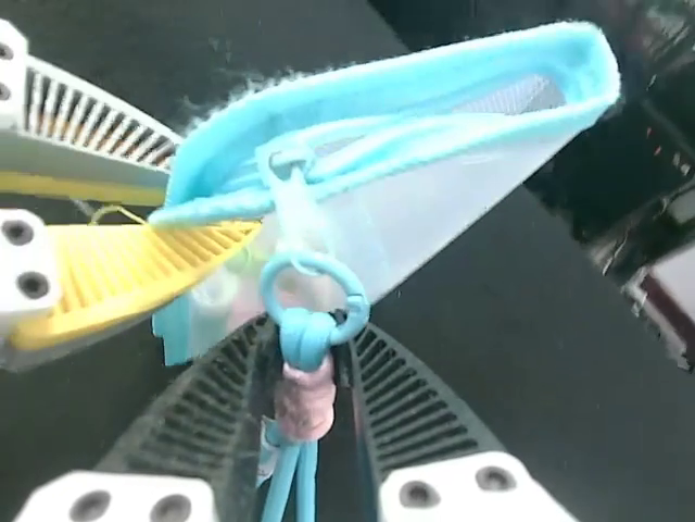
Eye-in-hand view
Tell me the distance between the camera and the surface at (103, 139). about 5.3 inches
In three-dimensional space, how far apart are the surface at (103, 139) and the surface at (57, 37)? about 10.6 inches
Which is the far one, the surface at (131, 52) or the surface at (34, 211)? the surface at (131, 52)
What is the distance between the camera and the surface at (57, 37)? about 13.3 inches
